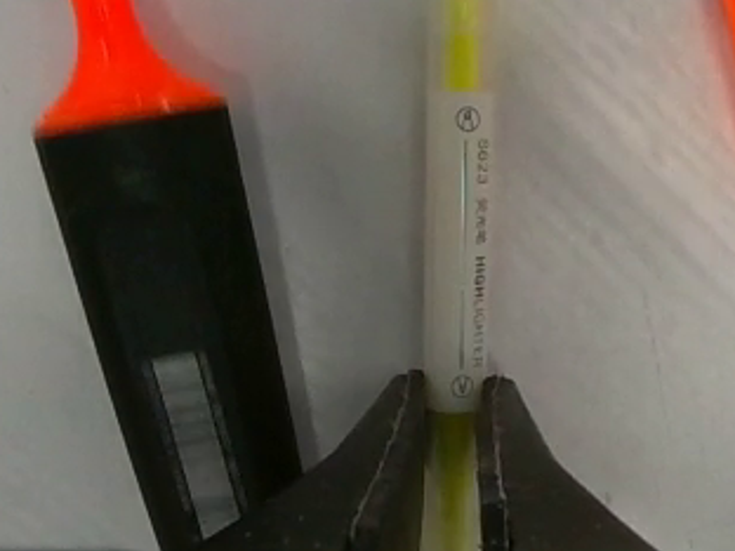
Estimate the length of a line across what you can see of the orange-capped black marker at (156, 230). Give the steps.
Physical span ≈ 2.6 cm
Edges: (68, 255), (245, 205)
Span in pixels = √((245 - 68)² + (255 - 205)²) = 184 px
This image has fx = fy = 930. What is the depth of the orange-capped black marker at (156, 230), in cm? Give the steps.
Distance from the camera = focal length · physical span / span in pixels = 930 · 2.6 / 184 = 13.1 cm
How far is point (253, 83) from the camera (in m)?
0.14
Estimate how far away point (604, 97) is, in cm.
14.3
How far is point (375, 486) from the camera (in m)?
0.10
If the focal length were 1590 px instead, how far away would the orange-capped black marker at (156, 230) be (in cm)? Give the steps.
Distance from the camera = focal length · physical span / span in pixels = 1590 · 2.6 / 184 = 22.5 cm
